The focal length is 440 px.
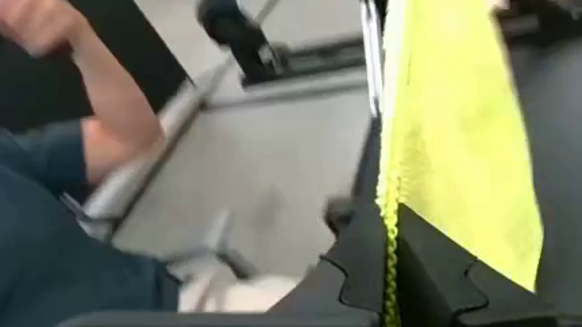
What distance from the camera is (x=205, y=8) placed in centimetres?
67.5

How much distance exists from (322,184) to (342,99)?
523 mm

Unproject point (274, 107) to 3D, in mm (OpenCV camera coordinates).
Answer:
(-78, -293, 2296)

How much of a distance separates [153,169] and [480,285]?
2470 millimetres

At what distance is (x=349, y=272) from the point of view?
0.226ft

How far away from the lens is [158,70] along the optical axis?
2655 mm

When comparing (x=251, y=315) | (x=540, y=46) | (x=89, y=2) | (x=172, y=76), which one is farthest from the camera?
(x=172, y=76)

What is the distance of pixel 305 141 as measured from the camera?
199.5 centimetres

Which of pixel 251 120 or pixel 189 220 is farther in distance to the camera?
pixel 251 120

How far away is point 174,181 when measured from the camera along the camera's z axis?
7.368 feet

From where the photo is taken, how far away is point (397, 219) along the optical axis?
0.091m

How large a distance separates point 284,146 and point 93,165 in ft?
4.638

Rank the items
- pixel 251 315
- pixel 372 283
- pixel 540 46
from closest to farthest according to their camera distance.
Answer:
pixel 251 315 → pixel 372 283 → pixel 540 46

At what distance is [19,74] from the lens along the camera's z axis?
6.731 ft

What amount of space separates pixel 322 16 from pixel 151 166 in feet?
4.195

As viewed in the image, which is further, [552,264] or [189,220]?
[189,220]

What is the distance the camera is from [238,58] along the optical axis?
2.429ft

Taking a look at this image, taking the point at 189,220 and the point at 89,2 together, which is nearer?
the point at 189,220

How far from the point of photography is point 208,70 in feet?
9.538

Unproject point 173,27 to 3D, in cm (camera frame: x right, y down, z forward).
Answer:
(-87.1, -102.0, 335.3)

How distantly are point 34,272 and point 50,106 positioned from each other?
1.847m

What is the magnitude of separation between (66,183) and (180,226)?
138.5 centimetres

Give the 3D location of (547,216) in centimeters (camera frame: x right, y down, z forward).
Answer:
(22.7, 4.8, 36.4)
